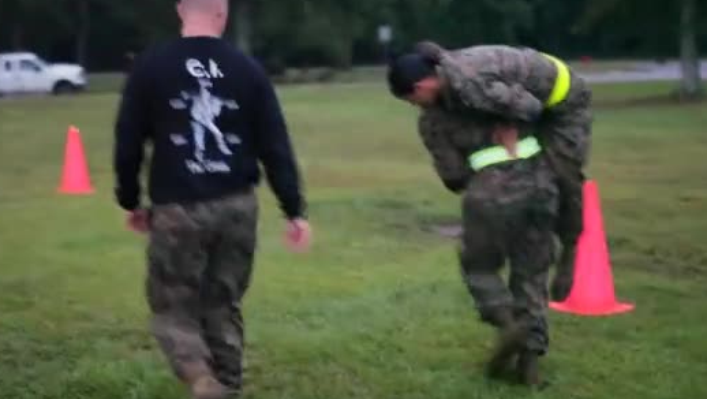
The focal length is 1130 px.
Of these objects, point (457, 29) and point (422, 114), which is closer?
point (422, 114)

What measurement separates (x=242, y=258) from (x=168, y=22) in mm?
44440

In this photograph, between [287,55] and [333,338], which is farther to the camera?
[287,55]

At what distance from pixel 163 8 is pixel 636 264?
4041 centimetres

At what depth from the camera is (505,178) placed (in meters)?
5.24

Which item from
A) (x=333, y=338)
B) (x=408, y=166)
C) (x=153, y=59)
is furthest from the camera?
(x=408, y=166)

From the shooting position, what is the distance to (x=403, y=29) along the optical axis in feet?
192

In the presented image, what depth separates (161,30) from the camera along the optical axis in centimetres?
4827

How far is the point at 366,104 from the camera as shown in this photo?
103 ft

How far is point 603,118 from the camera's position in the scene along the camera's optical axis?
25.2 metres

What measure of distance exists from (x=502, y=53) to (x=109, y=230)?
5686 millimetres

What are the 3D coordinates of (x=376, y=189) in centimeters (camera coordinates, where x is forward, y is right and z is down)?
(1320, 26, -12)

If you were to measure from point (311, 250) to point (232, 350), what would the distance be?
4450 mm

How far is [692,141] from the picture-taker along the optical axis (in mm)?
19075

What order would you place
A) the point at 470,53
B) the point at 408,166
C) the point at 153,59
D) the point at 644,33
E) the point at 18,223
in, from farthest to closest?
the point at 644,33 > the point at 408,166 > the point at 18,223 > the point at 470,53 > the point at 153,59

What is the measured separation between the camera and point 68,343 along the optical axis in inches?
240

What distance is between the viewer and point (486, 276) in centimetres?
536

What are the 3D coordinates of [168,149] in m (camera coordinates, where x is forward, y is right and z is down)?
(4.32, -0.71, -0.19)

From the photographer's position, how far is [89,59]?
2312 inches

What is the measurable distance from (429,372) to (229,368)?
1282 mm

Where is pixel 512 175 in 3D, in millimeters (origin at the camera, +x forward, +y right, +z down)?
(5239, 732, -110)

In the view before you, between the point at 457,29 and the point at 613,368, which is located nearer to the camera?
the point at 613,368

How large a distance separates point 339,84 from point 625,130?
23.8 meters
